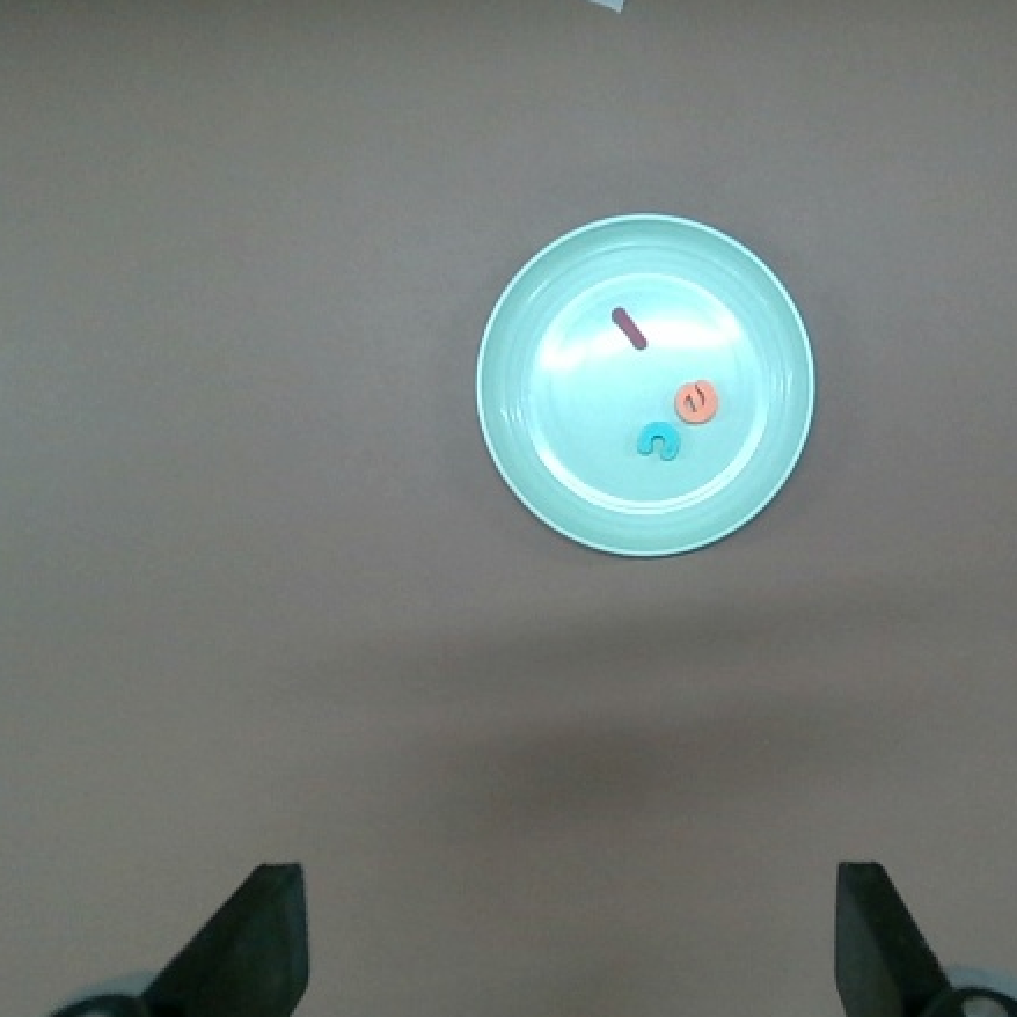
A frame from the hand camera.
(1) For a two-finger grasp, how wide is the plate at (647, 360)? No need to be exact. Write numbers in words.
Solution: one hundred ninety-six millimetres
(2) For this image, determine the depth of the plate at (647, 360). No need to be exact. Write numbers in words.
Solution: five hundred forty-one millimetres
